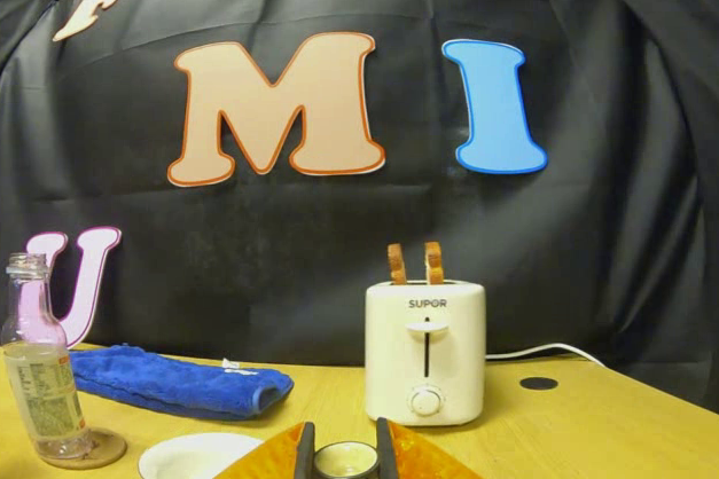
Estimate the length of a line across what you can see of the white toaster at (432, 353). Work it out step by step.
Physical span ~ 13.3 cm
Edge pixels: (365, 353), (484, 353)
Apparent span = 484 - 365 = 119 px
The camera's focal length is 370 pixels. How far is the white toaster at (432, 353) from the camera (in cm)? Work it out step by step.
Depth = focal length * physical span / apparent span = 370 * 13.3 / 119 = 41.4 cm
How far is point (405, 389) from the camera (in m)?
0.383
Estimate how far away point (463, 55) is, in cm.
62.6
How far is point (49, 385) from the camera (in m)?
0.221
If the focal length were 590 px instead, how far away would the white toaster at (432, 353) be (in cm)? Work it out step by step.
Depth = focal length * physical span / apparent span = 590 * 13.3 / 119 = 65.9 cm
